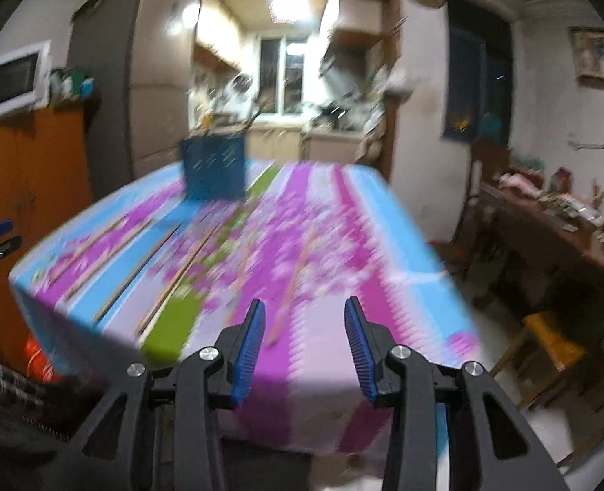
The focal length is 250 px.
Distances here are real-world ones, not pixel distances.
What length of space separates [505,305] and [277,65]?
3924 millimetres

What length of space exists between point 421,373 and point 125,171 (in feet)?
4.150

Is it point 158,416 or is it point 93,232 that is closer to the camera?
point 158,416

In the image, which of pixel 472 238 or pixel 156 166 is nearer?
pixel 156 166

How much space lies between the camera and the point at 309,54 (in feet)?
9.487

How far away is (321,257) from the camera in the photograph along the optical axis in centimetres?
33.0

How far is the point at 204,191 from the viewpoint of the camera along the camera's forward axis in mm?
478

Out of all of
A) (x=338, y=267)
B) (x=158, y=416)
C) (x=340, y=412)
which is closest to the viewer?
(x=158, y=416)

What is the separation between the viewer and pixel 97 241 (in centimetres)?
33.9

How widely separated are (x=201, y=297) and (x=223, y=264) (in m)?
0.063

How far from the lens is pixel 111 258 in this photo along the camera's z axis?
30.0 cm

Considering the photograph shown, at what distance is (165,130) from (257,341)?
1.361 metres

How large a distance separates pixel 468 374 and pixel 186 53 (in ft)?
5.569

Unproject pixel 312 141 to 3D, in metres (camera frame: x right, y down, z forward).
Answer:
(0.075, -0.773, 1.742)

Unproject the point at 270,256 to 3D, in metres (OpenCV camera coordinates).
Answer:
(-0.041, 0.015, 0.325)

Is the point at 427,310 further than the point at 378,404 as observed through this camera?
Yes

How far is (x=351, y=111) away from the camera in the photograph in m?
2.484

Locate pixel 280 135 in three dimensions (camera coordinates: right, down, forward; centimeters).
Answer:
(-28.3, -143.5, 303.9)

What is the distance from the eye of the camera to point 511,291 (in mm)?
1098

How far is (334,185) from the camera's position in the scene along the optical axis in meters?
0.629

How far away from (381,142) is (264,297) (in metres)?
1.600

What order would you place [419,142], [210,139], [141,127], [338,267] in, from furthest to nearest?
[419,142], [141,127], [210,139], [338,267]

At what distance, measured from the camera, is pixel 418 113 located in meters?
1.360
